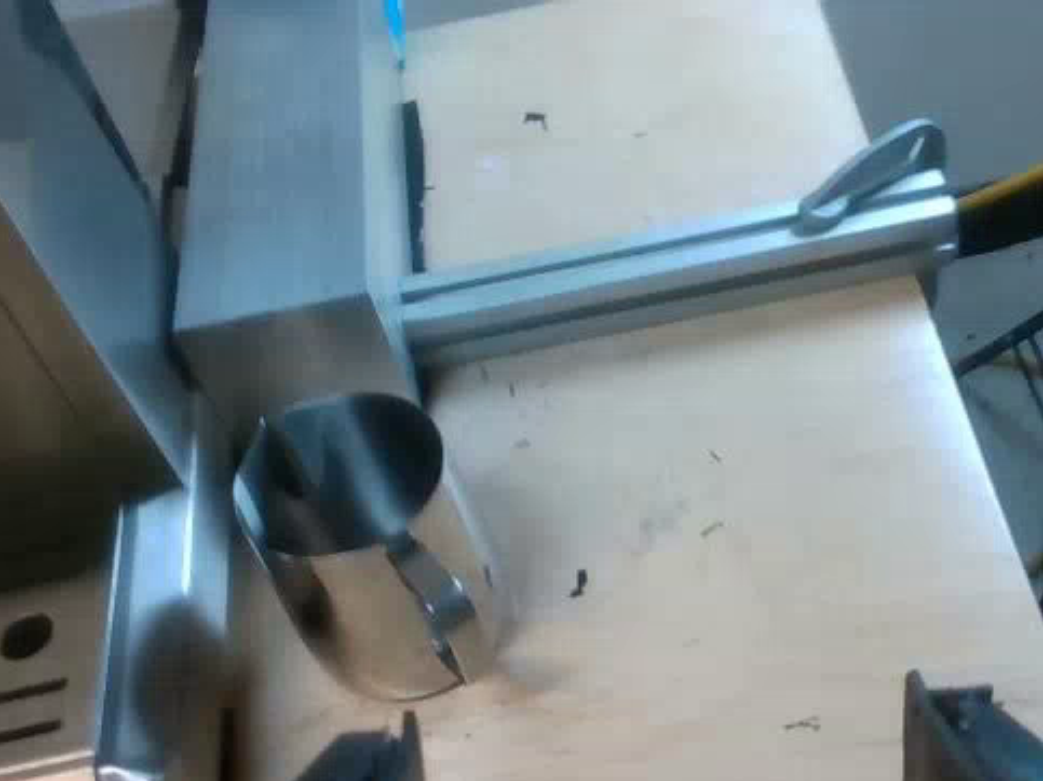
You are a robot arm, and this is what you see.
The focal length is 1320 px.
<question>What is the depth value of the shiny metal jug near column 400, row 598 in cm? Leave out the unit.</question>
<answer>44</answer>
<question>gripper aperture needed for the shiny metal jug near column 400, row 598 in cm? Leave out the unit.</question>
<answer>7</answer>
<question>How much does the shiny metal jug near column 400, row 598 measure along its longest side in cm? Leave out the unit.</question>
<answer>11</answer>
